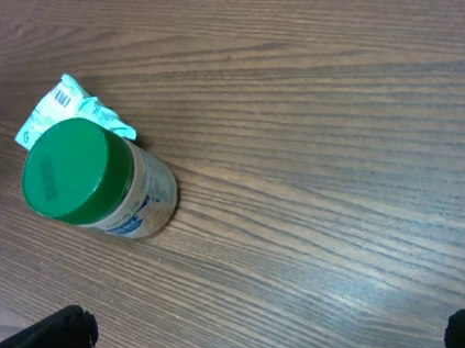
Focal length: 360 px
[INFO] sensor-to-jar located at (98, 186) distance: 21.0cm
[INFO] the jar located at (98, 186) span across: 6.1cm
